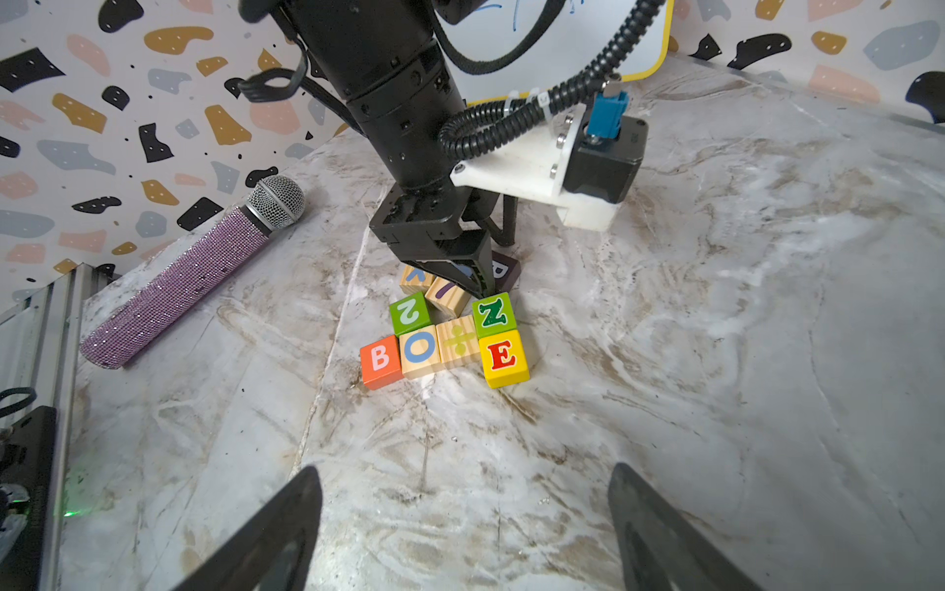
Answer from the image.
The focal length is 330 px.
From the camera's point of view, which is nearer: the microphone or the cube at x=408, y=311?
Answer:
Out of the microphone and the cube at x=408, y=311, closest to the camera is the cube.
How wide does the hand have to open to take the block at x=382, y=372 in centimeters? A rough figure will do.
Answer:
The true width of the block at x=382, y=372 is 3 cm.
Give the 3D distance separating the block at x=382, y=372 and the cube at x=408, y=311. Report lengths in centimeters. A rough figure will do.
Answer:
A string stretched from the block at x=382, y=372 to the cube at x=408, y=311 would measure 5 cm.
